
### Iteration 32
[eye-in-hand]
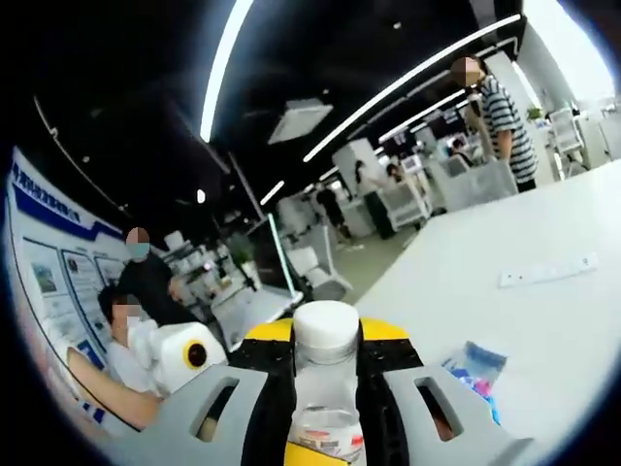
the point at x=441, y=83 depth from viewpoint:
12.2 feet
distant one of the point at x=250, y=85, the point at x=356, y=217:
the point at x=356, y=217

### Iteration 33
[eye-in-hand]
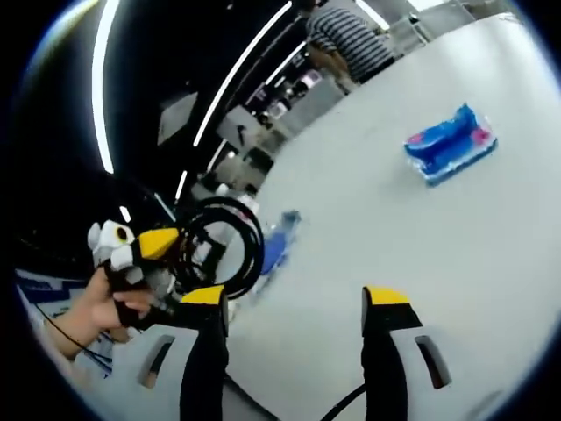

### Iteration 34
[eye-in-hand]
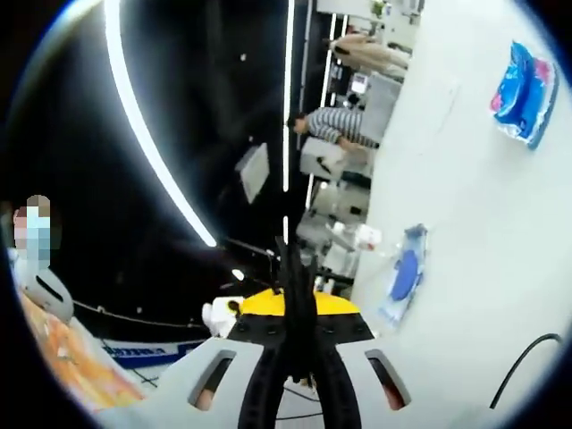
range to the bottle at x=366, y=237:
1.4 feet
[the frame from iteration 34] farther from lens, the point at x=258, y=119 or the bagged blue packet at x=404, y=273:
the point at x=258, y=119
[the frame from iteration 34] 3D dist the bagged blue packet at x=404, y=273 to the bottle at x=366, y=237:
0.4 feet

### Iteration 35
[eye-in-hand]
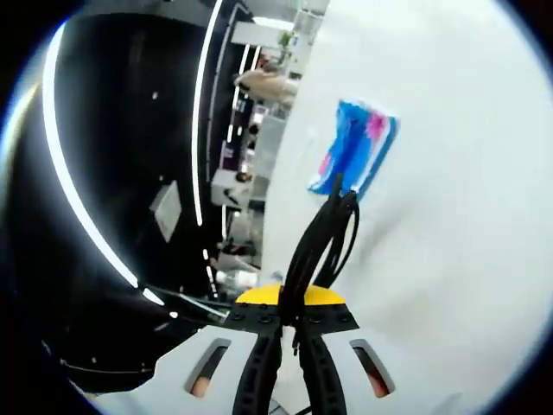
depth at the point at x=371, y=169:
0.6 feet
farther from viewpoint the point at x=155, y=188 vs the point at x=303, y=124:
the point at x=155, y=188

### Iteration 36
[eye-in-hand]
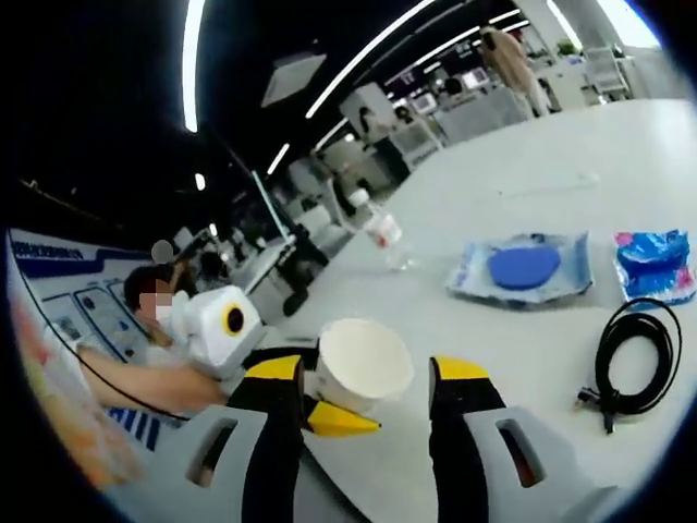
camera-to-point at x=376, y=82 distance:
10.7 feet

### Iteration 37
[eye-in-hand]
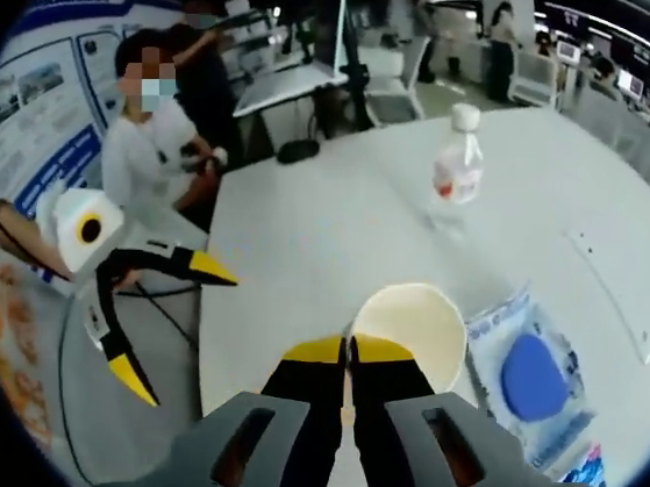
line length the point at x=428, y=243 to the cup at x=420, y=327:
0.7 feet
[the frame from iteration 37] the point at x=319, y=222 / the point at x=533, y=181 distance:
1.4 feet
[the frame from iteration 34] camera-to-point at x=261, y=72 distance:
8.8 feet
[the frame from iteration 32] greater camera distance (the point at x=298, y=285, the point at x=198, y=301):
the point at x=198, y=301
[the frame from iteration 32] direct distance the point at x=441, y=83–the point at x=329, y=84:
11.4 feet
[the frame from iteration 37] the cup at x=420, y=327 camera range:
0.4 feet
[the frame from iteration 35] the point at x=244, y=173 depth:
9.5 feet
